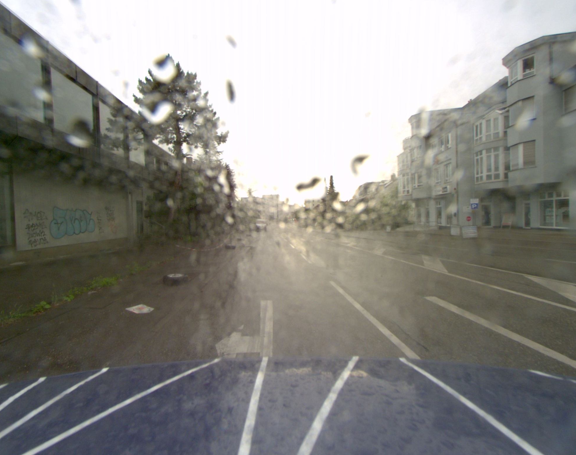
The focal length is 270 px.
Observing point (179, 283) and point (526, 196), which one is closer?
point (179, 283)

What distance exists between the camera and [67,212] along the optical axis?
34.0 ft

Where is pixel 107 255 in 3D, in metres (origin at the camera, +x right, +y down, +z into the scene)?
(-8.57, 1.34, 11.92)

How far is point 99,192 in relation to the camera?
12.5m

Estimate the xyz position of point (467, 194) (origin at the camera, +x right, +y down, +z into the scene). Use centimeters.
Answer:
(1470, -270, 2338)

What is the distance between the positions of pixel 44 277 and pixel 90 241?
5486 mm

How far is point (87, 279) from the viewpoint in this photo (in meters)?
6.99

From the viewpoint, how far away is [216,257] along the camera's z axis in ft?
42.0

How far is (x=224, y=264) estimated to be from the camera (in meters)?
10.6

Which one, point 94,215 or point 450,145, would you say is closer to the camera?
point 94,215

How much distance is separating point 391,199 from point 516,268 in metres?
31.5

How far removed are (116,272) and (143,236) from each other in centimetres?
861

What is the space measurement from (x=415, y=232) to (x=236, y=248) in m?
18.1

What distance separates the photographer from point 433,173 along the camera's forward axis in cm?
2873

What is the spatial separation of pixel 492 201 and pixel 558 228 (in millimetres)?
5312

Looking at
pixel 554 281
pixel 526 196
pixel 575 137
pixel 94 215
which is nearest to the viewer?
pixel 554 281

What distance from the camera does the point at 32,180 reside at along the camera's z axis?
876cm

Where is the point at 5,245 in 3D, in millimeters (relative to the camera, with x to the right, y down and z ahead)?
(-9206, 597, 7927)

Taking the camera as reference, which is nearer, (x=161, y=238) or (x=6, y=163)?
(x=6, y=163)

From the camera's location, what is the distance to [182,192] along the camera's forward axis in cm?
1960

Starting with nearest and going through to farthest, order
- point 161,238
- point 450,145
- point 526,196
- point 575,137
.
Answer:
point 161,238, point 575,137, point 526,196, point 450,145

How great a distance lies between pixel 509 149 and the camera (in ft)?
70.9

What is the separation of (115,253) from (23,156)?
21.9 ft
